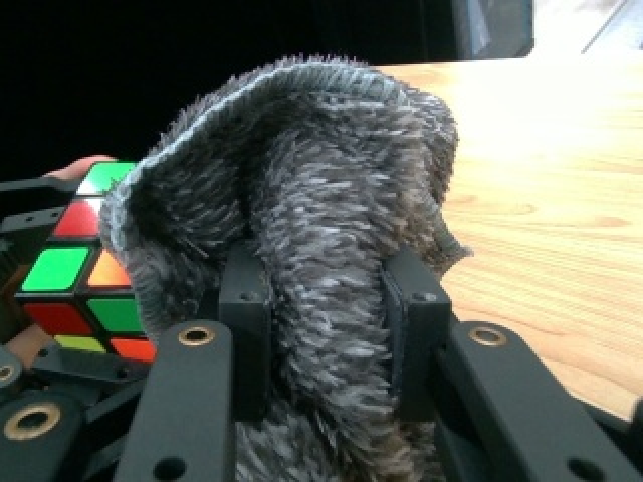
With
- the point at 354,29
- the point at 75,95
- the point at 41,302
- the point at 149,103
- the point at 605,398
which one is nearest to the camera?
the point at 41,302

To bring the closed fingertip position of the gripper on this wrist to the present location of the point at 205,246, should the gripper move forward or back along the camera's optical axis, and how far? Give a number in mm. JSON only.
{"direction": "back", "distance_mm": 25}

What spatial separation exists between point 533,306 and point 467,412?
20.8 centimetres

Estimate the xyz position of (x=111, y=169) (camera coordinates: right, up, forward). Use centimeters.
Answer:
(-7.5, 2.6, 14.9)

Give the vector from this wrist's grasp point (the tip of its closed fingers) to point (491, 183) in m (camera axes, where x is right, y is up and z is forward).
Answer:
(0.129, 0.050, 0.231)

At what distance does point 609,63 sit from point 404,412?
1.540 feet

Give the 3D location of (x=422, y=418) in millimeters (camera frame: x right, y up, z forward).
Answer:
(18, -32, 80)

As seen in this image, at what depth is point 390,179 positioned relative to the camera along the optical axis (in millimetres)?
84

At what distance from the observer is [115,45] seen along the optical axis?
0.884 meters

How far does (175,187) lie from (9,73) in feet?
3.025

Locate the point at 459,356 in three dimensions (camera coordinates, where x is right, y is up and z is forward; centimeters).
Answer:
(2.1, -1.8, 6.8)

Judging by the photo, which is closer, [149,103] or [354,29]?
[149,103]

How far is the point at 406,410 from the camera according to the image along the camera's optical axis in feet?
0.259

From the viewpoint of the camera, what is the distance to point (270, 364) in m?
0.079

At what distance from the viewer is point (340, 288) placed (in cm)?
7.9

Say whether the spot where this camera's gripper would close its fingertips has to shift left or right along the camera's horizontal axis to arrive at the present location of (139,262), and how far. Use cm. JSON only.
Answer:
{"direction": "left", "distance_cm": 3.3}

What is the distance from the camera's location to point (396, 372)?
7.8cm

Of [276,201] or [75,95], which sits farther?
[75,95]

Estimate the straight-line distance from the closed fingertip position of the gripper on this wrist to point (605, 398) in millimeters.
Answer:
168

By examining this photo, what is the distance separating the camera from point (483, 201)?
33.0 cm

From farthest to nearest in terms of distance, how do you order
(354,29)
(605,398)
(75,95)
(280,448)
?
(354,29)
(75,95)
(605,398)
(280,448)

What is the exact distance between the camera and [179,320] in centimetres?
8.6

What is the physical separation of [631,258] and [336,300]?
24.4cm

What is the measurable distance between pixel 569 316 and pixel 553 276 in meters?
0.029

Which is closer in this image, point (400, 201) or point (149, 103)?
point (400, 201)

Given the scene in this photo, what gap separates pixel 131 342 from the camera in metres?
0.122

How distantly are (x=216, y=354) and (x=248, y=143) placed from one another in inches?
1.64
